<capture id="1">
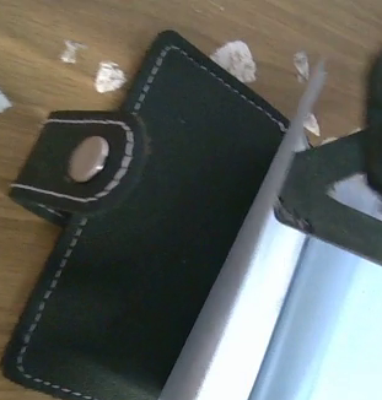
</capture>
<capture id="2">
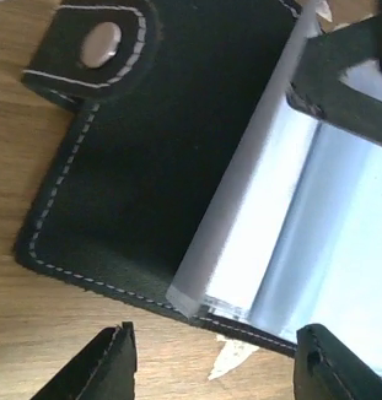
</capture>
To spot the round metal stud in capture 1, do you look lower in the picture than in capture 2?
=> yes
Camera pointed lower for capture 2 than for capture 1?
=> yes
